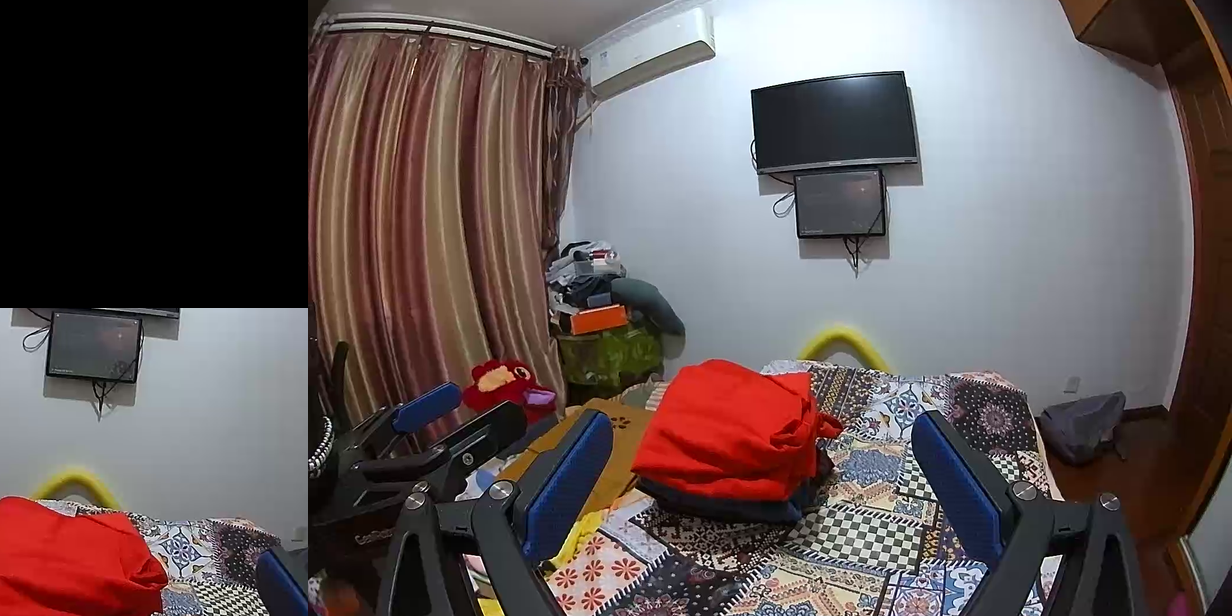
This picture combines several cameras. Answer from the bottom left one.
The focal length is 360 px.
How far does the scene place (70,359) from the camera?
1.469 metres

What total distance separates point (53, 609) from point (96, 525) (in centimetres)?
18.2

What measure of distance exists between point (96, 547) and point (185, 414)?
125.9 centimetres

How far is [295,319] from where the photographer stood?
1.668 meters

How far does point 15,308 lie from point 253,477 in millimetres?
1414

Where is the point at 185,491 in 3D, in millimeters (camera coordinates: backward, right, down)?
(-1772, 155, 144)

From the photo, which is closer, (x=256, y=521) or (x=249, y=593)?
(x=249, y=593)

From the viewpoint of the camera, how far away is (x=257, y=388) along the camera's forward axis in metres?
1.713

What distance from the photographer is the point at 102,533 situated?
1.735 ft

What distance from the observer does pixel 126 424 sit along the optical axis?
1.646 m

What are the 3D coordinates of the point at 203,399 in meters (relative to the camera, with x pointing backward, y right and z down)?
(-1.679, 0.236, -0.288)

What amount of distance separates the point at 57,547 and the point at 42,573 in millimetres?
73

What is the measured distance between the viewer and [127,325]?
147.6 centimetres

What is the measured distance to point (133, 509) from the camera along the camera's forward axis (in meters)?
1.748

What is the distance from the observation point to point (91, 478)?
165.8cm

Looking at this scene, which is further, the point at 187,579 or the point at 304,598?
the point at 187,579

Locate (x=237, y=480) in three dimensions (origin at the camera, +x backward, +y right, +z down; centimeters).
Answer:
(-180.6, 42.3, 9.3)

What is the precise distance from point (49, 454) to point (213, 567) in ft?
3.325

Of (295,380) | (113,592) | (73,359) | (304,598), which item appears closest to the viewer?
(304,598)

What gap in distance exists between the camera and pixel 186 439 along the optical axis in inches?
67.29

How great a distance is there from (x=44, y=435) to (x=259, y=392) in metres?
1.049

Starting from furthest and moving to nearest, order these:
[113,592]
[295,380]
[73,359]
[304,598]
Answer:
[295,380], [73,359], [113,592], [304,598]
